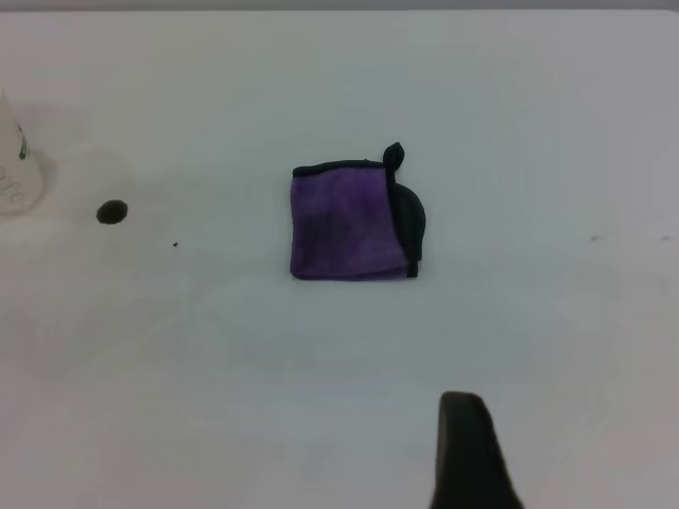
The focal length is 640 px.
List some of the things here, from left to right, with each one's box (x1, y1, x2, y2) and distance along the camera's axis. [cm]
small black oval object: [97, 199, 128, 225]; 60.8 cm
purple folded cloth: [290, 143, 425, 281]; 57.9 cm

